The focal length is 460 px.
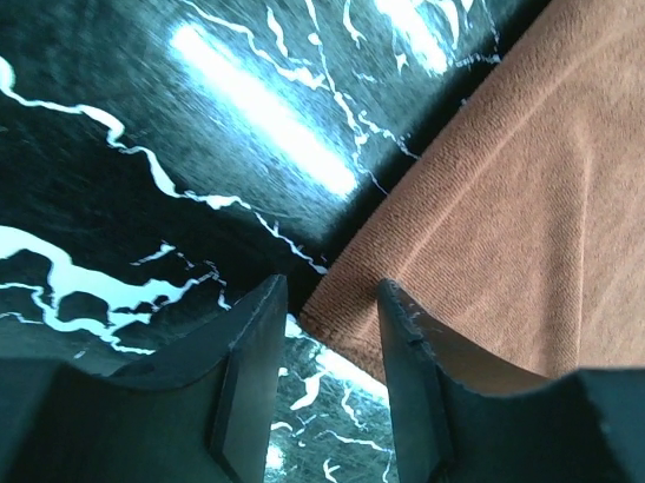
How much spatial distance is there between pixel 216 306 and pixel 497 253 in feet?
0.389

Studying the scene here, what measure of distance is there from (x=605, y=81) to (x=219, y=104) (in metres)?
0.162

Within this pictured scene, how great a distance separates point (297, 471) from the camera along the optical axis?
0.630 feet

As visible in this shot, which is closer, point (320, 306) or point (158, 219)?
point (158, 219)

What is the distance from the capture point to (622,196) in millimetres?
226

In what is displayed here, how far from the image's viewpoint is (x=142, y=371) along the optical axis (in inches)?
2.85

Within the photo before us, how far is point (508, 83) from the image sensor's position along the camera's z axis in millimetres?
157

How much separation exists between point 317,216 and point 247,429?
0.076 meters

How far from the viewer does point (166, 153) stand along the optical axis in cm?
12.2

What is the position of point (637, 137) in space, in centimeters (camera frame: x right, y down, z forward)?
(15.1, -5.0, 21.3)

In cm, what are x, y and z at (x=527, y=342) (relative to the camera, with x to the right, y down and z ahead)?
(10.6, 5.2, 23.5)

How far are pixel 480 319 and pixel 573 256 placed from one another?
6.1 centimetres

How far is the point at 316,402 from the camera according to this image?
0.598 ft

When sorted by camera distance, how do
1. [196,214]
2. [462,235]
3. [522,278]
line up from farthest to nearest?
[522,278]
[462,235]
[196,214]

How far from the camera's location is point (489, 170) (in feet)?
0.564

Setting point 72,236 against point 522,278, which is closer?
point 72,236

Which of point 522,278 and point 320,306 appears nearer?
point 320,306

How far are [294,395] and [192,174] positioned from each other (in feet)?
0.307

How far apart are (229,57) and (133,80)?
25mm

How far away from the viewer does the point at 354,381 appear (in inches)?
7.40

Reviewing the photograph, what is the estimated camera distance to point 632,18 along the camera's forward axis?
17.8 cm

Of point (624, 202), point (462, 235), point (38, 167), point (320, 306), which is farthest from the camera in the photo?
point (624, 202)

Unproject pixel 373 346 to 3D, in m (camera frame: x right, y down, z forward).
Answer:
(0.019, 0.040, 0.174)
